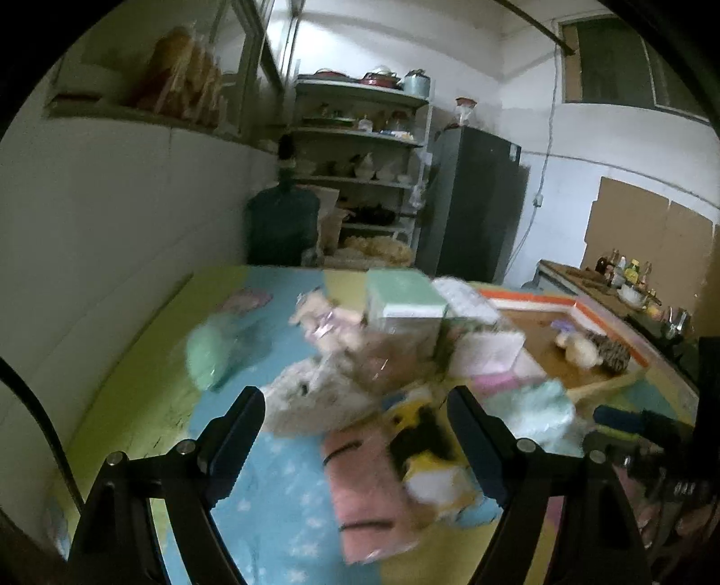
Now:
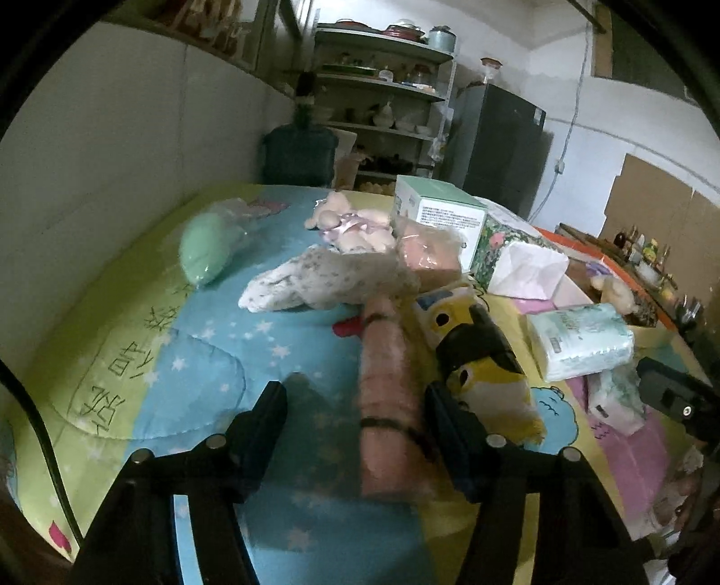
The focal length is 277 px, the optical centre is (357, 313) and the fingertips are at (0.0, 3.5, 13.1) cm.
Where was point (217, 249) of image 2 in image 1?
[217, 361]
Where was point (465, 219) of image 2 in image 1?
[425, 317]
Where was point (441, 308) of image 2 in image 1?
[397, 410]
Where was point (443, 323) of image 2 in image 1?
[397, 422]
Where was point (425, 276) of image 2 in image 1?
[388, 377]
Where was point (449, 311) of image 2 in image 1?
[403, 413]
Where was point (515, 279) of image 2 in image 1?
[473, 362]
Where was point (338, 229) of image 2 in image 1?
[316, 333]
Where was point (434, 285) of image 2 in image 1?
[396, 385]
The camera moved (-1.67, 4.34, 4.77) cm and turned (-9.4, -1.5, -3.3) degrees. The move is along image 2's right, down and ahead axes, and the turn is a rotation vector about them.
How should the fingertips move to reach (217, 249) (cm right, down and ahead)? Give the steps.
In image 1: (217, 361)
Lens distortion: too large to triangulate
Estimated depth ~ 17.1 cm
Right of the camera ~ -9.8 cm
Down from the camera ~ -4.5 cm
Offset = (right, down, depth) - fingertips = (-9.8, -4.5, 17.1) - (0.0, 3.5, 13.1) = (-9.8, -8.0, 4.0) cm
Between the fingers? no
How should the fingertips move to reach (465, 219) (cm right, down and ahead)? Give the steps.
In image 1: (425, 317)
Lens distortion: too large to triangulate
Estimated depth ~ 21.0 cm
Right of the camera ~ 9.0 cm
Down from the camera ~ -7.9 cm
Offset = (right, down, depth) - fingertips = (9.0, -7.9, 21.0) - (0.0, 3.5, 13.1) = (9.0, -11.4, 7.9) cm
Between the fingers? no
